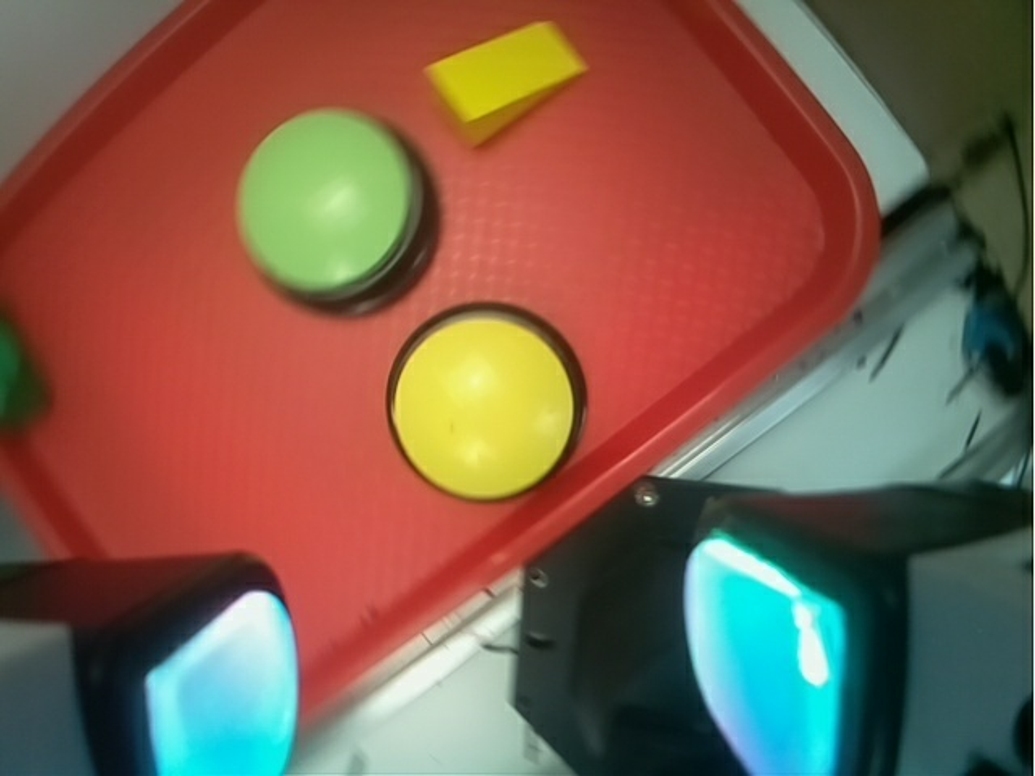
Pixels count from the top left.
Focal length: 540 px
Q: left or right: which way does the green button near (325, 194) go to reach the small smooth yellow wedge block near (494, 81)?
A: right
Q: Would the small smooth yellow wedge block near (494, 81) be too wide to fit between fingers spread 5 cm apart?
A: nope
Q: Is the green button less than 3.1 cm in width?
A: nope
